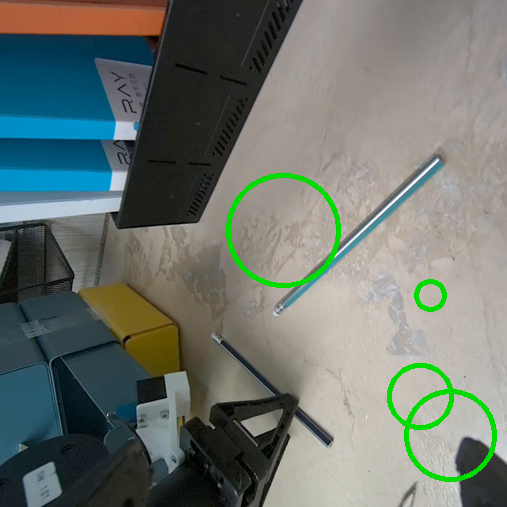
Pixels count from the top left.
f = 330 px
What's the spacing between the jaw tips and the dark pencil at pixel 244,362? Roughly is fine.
28 centimeters
